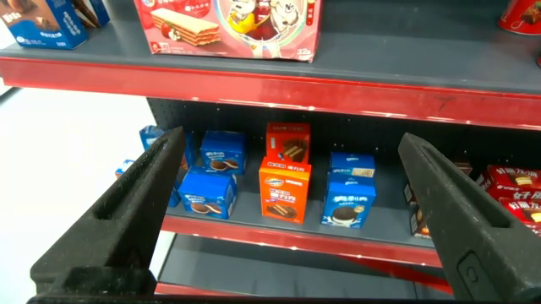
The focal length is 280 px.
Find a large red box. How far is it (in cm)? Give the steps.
Pixel: (241, 29)
Opposite edges: (144, 30), (318, 30)
Size in pixels = 318 - 144 = 174 px
Actual size ≈ 22.5 cm
Depth = focal length * actual size / size in pixels = 280 * 22.5 / 174 = 36.2 cm
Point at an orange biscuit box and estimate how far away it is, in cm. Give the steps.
Pixel: (284, 176)
Opposite edges: (260, 187), (307, 193)
Size in pixels = sqrt((307 - 260)^2 + (193 - 187)^2) = 47 px
Actual size ≈ 10.2 cm
Depth = focal length * actual size / size in pixels = 280 * 10.2 / 47 = 60.8 cm
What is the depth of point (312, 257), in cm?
103.0
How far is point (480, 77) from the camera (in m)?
0.34
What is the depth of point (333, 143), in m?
0.86
